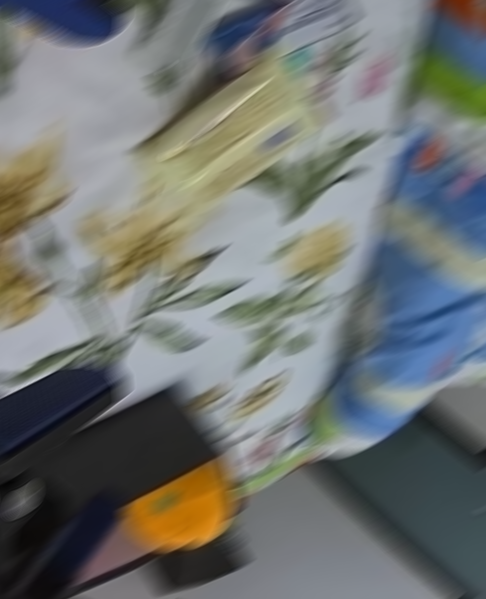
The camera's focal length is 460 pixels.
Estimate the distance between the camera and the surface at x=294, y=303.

60.4cm

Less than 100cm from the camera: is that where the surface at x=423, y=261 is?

yes

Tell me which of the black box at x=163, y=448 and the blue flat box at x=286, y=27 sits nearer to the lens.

the blue flat box

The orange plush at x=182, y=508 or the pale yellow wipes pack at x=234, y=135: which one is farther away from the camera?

the orange plush

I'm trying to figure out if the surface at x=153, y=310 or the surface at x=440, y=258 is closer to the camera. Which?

the surface at x=153, y=310

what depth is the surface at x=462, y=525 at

155.3cm

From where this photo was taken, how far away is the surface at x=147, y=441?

49.5cm

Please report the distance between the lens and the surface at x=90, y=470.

46.5cm

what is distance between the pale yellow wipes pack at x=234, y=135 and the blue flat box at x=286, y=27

10.5cm

